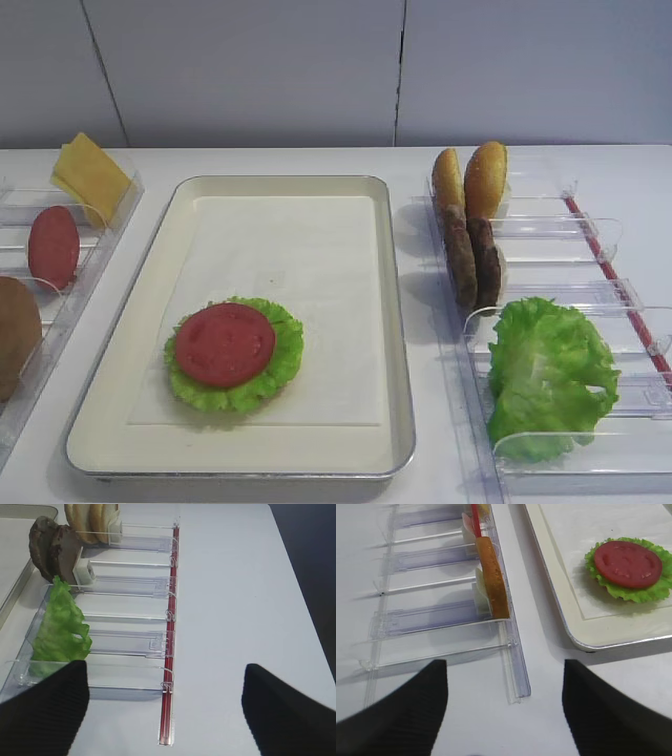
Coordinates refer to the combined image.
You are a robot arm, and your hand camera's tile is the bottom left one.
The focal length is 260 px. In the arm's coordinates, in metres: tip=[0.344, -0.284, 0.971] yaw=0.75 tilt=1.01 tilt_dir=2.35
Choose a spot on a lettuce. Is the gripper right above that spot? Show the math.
Lettuce: at (60, 630)
Going straight down, the gripper lands at: (175, 747)
Offset right in the picture: about -0.120 m
Offset up in the picture: about 0.103 m
Picture right, in the arm's axes = (cos(yaw), sin(yaw)) = (cos(0.75), sin(0.75)) = (0.732, 0.682)
Picture up, in the arm's axes = (-sin(yaw), cos(yaw)) = (-0.682, 0.732)
Move = offset right * picture right + offset up * picture up = -0.120 * (0.732, 0.682) + 0.103 * (-0.682, 0.732) = (-0.158, -0.006) m
New position = tip + move = (0.344, -0.284) + (-0.158, -0.006) = (0.186, -0.290) m
Distance to move = sqrt((-0.158)^2 + (-0.006)^2) = 0.158 m
Lined up (within 0.02 m)? 0.158 >= 0.02, so no
